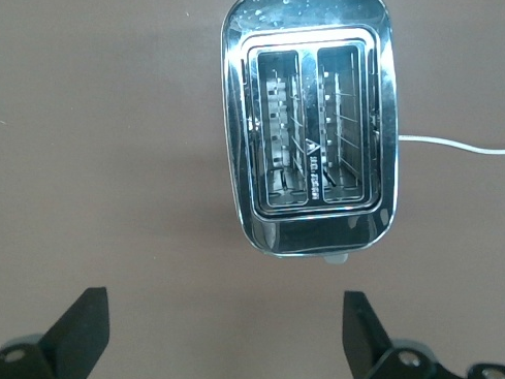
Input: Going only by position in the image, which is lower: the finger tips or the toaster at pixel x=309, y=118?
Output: the finger tips
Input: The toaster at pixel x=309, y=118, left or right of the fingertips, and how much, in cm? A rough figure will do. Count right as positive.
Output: +6
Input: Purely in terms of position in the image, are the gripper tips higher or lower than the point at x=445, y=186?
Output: lower
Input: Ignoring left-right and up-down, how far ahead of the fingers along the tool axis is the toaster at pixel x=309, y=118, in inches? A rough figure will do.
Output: 8
